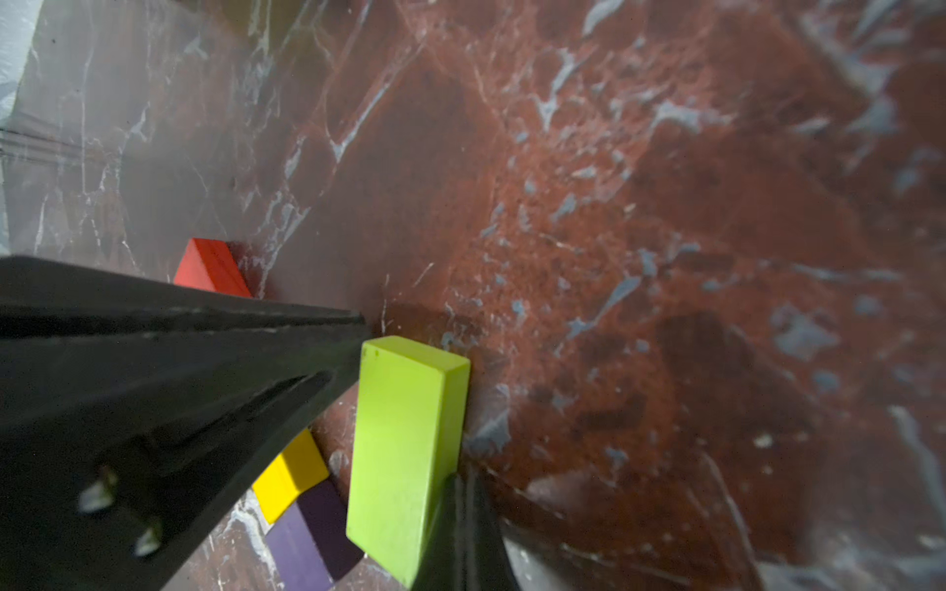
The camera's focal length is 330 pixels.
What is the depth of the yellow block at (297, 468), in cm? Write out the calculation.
True size ≈ 3.1 cm
Opposite edges: (259, 502), (319, 450)
Size in pixels = √((319 - 259)² + (502 - 450)²) = 79 px
Distance = focal length · true size / size in pixels = 330 · 3.1 / 79 = 12.9 cm
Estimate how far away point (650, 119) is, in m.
0.072
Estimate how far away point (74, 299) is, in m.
0.068
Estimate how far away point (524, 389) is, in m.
0.089
